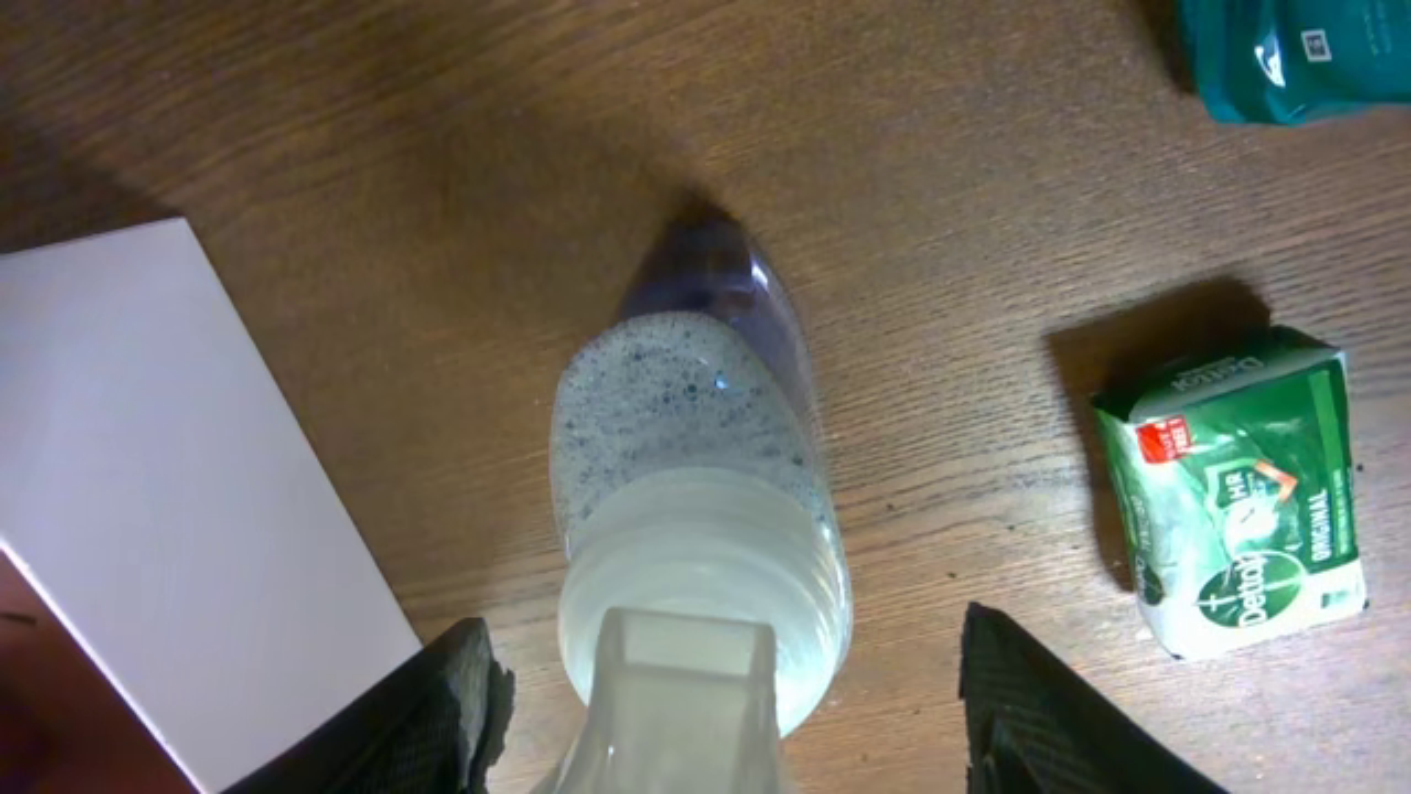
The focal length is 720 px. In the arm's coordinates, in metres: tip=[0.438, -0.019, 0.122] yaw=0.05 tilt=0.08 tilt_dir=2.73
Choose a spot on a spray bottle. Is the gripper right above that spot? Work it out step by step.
Spray bottle: at (688, 420)
Going straight down, the gripper lands at: (697, 658)
Gap right in the picture ≈ -0.004 m
Gap up in the picture ≈ 0.021 m
Picture right, in the arm's axes = (cos(yaw), sin(yaw)) = (cos(0.05), sin(0.05)) = (0.999, 0.050)
Picture up, in the arm's axes = (-sin(yaw), cos(yaw)) = (-0.050, 0.999)
Move = gap right × picture right + gap up × picture up = -0.004 × (0.999, 0.050) + 0.021 × (-0.050, 0.999) = (-0.005, 0.021) m
Goal = tip + move = (0.438, -0.019) + (-0.005, 0.021) = (0.433, 0.002) m
Distance to move = √((-0.005)² + 0.021²) = 0.022 m
Lined up (within 0.02 m)? 0.022 ≥ 0.02, so no
